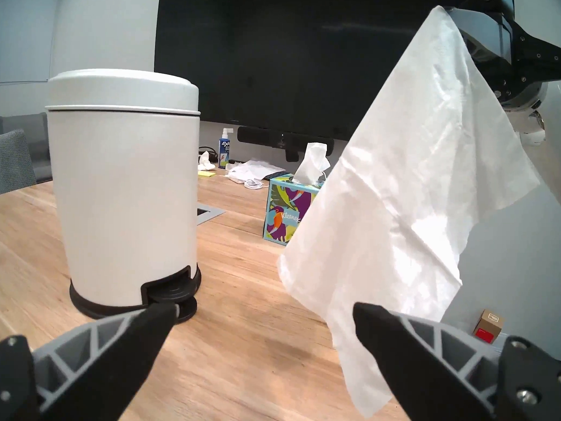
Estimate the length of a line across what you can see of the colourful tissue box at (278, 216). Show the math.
True size ~ 13.4 cm
Opposite edges: (268, 240), (295, 183)
Size in pixels = sqrt((295 - 268)**2 + (240 - 183)**2) = 63 px
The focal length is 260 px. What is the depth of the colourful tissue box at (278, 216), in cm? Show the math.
Distance from the camera = focal length * true size / size in pixels = 260 * 13.4 / 63 = 55.3 cm
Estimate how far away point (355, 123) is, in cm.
105.5
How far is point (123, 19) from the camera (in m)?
1.411
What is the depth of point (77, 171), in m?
0.230
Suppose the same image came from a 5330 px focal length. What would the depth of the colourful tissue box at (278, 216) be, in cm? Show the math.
Distance from the camera = focal length * true size / size in pixels = 5330 * 13.4 / 63 = 1133.7 cm
